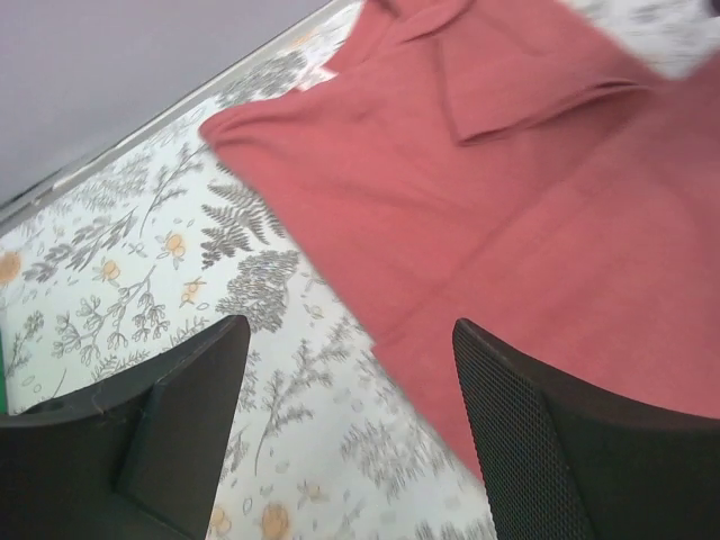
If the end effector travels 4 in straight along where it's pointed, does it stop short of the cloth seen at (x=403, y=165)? yes
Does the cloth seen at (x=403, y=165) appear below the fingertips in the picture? No.
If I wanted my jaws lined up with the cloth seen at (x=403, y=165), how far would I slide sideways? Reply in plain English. Seen from the wrist camera, the cloth seen at (x=403, y=165) is offset from the fingertips by 0.037 m to the right.
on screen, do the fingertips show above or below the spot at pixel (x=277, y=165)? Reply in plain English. In the image, the fingertips are below the spot at pixel (x=277, y=165).
